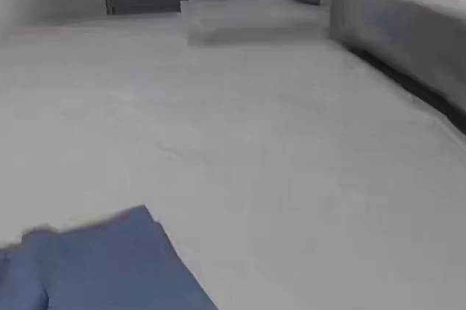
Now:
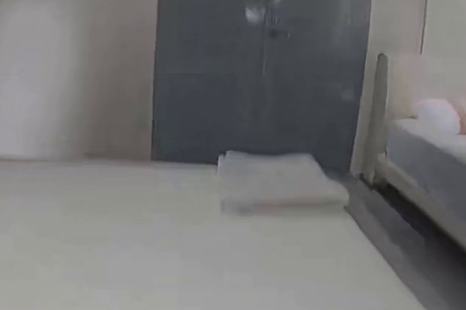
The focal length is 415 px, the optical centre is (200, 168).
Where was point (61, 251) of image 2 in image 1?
[9, 98]
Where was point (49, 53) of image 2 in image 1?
out of view
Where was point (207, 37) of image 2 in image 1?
out of view
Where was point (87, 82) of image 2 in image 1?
out of view
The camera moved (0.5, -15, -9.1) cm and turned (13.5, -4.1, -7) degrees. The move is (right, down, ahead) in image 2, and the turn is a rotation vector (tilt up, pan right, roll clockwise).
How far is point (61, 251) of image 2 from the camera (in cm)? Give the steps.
Match in image 1: (9, 98)
Lens distortion: too large to triangulate
Depth ≈ 73.6 cm
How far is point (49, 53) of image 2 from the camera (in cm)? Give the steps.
Match in image 1: out of view, so can't triangulate
Depth ≈ 266.1 cm
